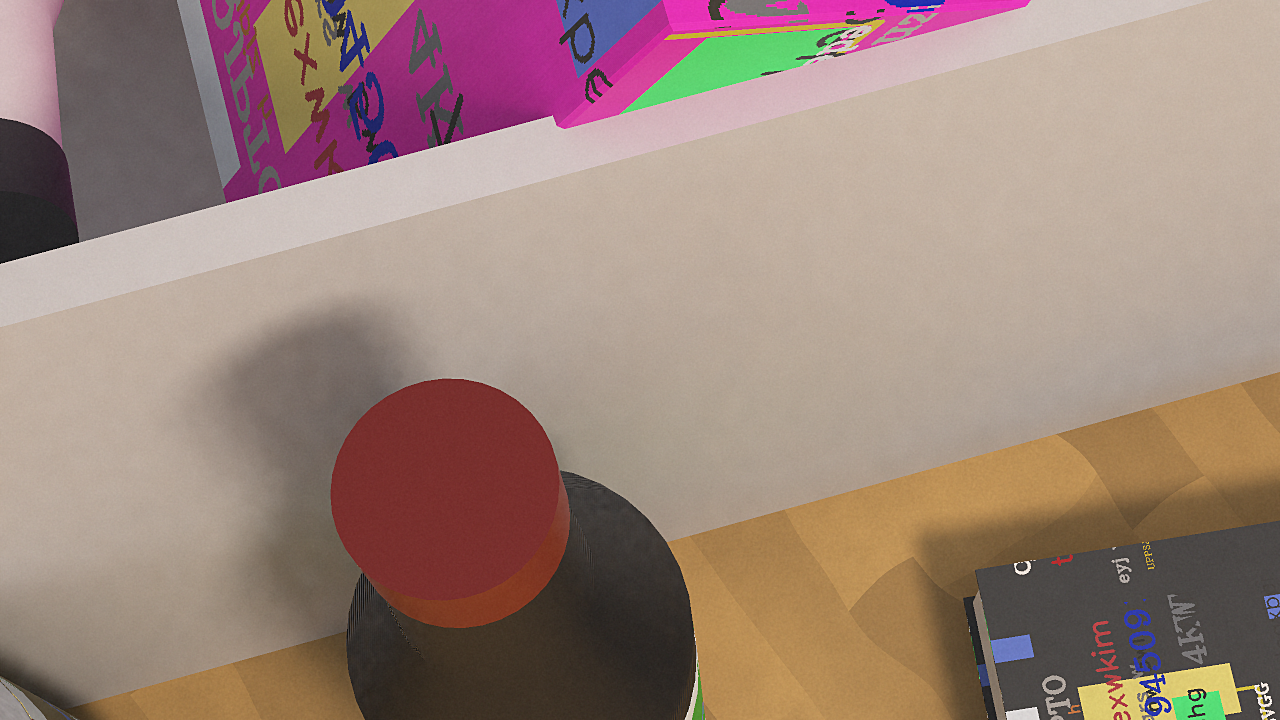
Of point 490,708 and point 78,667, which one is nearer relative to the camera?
point 490,708

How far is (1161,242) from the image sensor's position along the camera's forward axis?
1.304ft

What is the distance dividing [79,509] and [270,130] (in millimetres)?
79

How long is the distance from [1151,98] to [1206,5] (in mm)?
29

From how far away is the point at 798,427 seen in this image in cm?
44.7

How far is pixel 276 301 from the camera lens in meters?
0.313

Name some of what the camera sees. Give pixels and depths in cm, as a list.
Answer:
- bottle (501, 573): 26.9 cm

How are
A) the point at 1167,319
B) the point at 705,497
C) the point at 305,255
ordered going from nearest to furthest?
the point at 305,255, the point at 1167,319, the point at 705,497

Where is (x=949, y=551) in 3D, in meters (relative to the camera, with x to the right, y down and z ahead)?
(0.074, 0.046, 0.502)

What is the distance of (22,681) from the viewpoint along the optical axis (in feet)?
1.535

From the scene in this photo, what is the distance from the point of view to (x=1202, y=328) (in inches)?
18.08

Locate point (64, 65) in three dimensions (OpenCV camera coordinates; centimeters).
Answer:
(-15.2, -7.8, 55.4)

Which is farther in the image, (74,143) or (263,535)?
(74,143)

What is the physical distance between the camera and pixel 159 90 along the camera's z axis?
1.805 feet

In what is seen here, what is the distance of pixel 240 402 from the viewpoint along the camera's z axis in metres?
0.347

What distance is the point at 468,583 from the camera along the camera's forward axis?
26.8cm

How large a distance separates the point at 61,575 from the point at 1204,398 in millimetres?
273

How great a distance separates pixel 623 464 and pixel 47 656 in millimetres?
133
